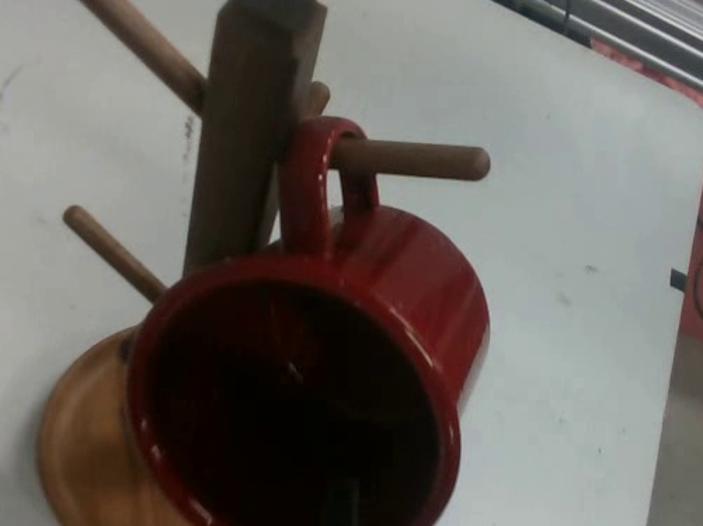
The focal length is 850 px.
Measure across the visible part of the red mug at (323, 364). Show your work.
Real size ~ 8.8 cm
Edge pixels: (206, 270), (457, 471)
Size in the image = sqrt((457 - 206)**2 + (471 - 270)**2) = 322 px
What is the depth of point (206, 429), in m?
0.280
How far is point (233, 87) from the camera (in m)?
0.226
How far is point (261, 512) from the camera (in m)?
0.274
